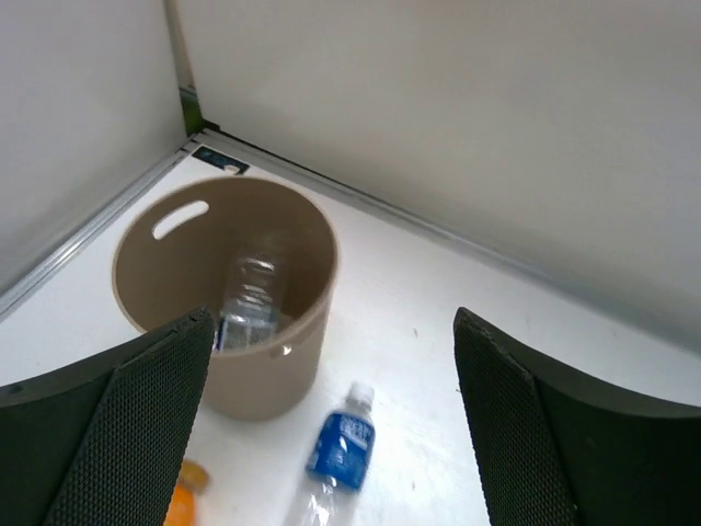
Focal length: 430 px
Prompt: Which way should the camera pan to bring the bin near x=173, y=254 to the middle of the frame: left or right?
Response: left

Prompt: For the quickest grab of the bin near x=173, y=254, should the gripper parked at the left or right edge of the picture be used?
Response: left

